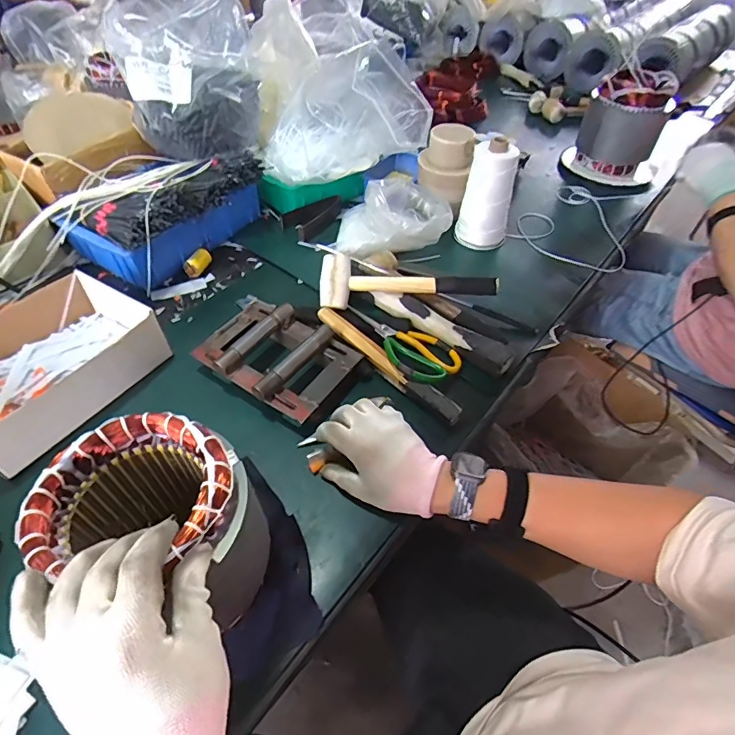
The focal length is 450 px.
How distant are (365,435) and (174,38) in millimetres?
761

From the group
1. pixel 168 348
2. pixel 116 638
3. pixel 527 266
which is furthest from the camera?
pixel 527 266

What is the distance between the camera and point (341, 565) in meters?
0.456

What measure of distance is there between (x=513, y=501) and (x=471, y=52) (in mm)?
1887

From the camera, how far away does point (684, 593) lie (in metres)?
0.356

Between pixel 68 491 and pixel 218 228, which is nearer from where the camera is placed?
pixel 68 491

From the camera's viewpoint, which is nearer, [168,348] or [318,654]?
[168,348]

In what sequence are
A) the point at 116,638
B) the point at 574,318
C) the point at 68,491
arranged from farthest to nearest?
the point at 574,318 > the point at 68,491 > the point at 116,638

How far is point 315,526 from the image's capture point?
496 millimetres

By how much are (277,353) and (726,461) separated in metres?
1.546

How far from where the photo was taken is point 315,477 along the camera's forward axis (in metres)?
0.527

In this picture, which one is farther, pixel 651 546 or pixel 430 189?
pixel 430 189

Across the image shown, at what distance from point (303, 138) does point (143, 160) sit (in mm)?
298

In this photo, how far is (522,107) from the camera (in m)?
1.438

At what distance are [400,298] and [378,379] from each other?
0.139m

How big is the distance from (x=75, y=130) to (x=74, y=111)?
39mm

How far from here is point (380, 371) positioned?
0.617 metres

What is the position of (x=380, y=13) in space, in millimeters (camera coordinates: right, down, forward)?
(48, -1296, 1661)

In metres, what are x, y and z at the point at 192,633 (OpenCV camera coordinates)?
(-0.104, 0.158, 0.269)

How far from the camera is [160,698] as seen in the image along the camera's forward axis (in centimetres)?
23.8

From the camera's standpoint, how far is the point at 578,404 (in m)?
1.116

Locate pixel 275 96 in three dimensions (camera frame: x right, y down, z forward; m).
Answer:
(-0.191, -0.565, 0.946)

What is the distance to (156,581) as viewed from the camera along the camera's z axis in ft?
0.863
